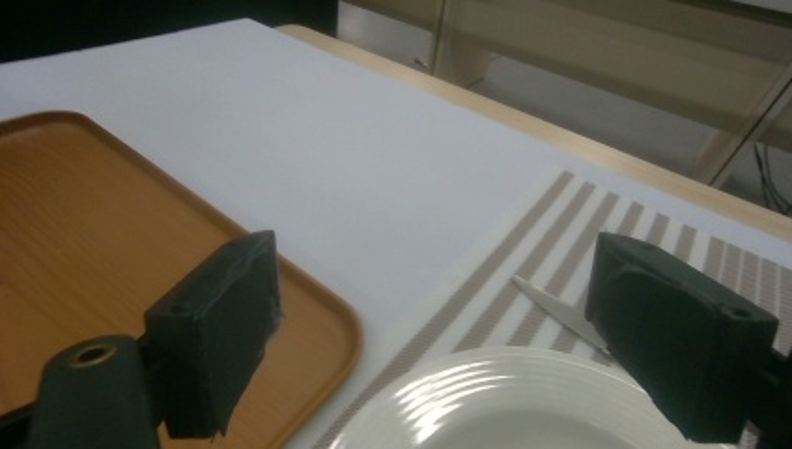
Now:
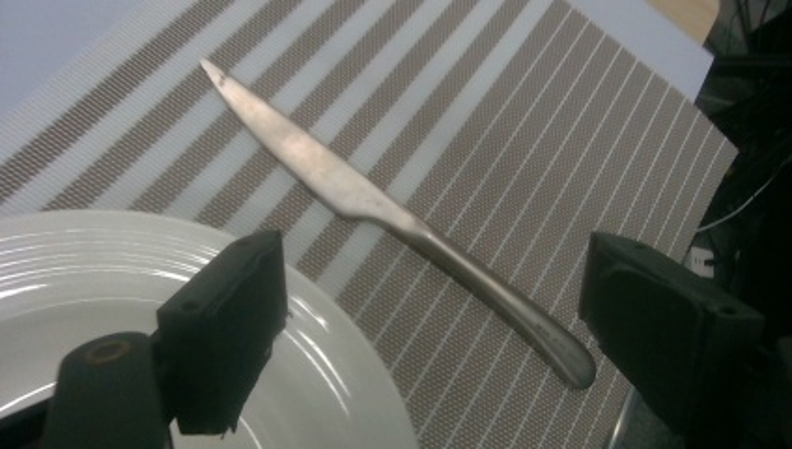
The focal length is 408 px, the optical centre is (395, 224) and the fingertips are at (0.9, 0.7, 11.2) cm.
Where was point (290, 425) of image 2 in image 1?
out of view
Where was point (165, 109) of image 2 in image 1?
[498, 304]
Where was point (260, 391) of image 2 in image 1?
out of view
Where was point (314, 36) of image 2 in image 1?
[574, 256]
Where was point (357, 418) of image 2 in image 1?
out of view
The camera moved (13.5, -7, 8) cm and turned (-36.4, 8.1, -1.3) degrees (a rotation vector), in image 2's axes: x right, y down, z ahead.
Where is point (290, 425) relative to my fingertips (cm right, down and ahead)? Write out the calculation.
Same point in image 1: out of view, so can't triangulate
Estimated depth ≈ 14.8 cm
Right of the camera = (x - centre x) × depth / focal length = (290 - 395) × 14.8 / 408 = -3.8 cm
Down from the camera = (y - centre y) × depth / focal length = (425 - 224) × 14.8 / 408 = 7.3 cm
From the fingertips = (right, down, depth) - fingertips = (-3.8, 7.3, 14.8) - (0.9, 0.7, 11.2) = (-4.7, 6.6, 3.6) cm
Would the fingertips close on that exact spot? no
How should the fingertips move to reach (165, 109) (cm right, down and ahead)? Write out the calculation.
Same point in image 1: (498, 304)
Lens distortion: small
With the camera's turn undone = (498, 304) rotated by (36.4, -8.1, 1.3) degrees = (444, 34)
Disparity in x = 444 - 165 = 279 px
Pixels from centre = 444 - 395 = 49 px
Depth = (focal length × move right - pixels from centre × move ahead) / disparity = (408 × 13.5 - 49 × 8) / 279 = (5508 - 392) / 279 = 5116 / 279 = 18.3 cm
Right of the camera = (x - centre x) × depth / focal length = (165 - 395) × 18.3 / 408 = -10.3 cm
Down from the camera = (y - centre y) × depth / focal length = (109 - 224) × 18.3 / 408 = -5.2 cm
From the fingertips = (right, down, depth) - fingertips = (-10.3, -5.2, 18.3) - (0.9, 0.7, 11.2) = (-11.2, -5.9, 7.1) cm
Would the fingertips close on that exact spot? no
